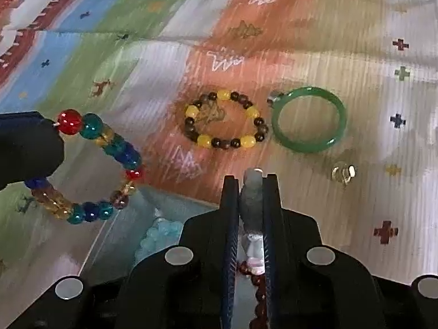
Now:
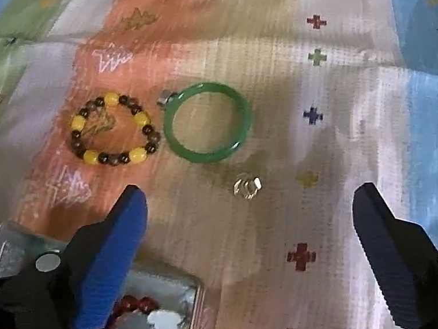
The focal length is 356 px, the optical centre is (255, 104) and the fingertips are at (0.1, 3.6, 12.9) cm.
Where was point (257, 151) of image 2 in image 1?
[351, 146]
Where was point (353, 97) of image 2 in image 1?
[430, 108]
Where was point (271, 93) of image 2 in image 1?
[363, 100]
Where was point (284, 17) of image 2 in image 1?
[374, 38]
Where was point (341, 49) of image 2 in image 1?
[421, 68]
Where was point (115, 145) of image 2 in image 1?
[226, 133]
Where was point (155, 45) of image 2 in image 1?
[264, 52]
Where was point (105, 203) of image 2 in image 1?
[216, 181]
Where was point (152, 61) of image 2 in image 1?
[261, 65]
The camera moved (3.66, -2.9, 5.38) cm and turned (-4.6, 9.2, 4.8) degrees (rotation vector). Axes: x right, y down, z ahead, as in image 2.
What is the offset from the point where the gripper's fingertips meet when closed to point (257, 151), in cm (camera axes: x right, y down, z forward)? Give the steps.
In image 1: (351, 146)
Lens distortion: small
With the camera's turn undone = (351, 146) rotated by (4.6, -9.2, -4.8) degrees = (293, 111)
Shift in y = 111 − 151 = -40 px
Pixels from centre = 111 − 104 = 7 px
Depth = (focal length × move down − pixels from centre × move ahead) ÷ shift = (356 × (-2.9) − 7 × 5.38) ÷ (-40) = (-1032.4 − 37.66) ÷ (-40) = -1070.06 ÷ (-40) = 26.8 cm
Right of the camera = (x − centre x) × depth ÷ focal length = (257 − 255) × 26.8 ÷ 356 = 0.2 cm
Down from the camera = (y − centre y) × depth ÷ focal length = (151 − 104) × 26.8 ÷ 356 = 3.5 cm
Offset = (right, down, depth) − fingertips = (0.2, 3.5, 26.8) − (0.1, 3.6, 12.9) = (0.1, -0.1, 13.9) cm
Is that point where the fingertips would close? no
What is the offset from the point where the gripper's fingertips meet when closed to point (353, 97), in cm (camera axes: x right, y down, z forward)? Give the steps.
In image 1: (430, 108)
Lens distortion: large, but it has little effect on this depth
With the camera's turn undone = (430, 108) rotated by (4.6, -9.2, -4.8) degrees = (363, 68)
Shift in y = 68 − 97 = -29 px
Pixels from centre = 68 − 104 = -36 px
Depth = (focal length × move down − pixels from centre × move ahead) ÷ shift = (356 × (-2.9) − (-36) × 5.38) ÷ (-29) = (-1032.4 − (-193.68)) ÷ (-29) = -838.72 ÷ (-29) = 28.9 cm
Right of the camera ≈ 8.1 cm
Down from the camera ≈ -0.5 cm
Offset = (right, down, depth) − fingertips = (8.1, -0.5, 28.9) − (0.1, 3.6, 12.9) = (8.0, -4.1, 16.0) cm
Is that point where the fingertips would close? no
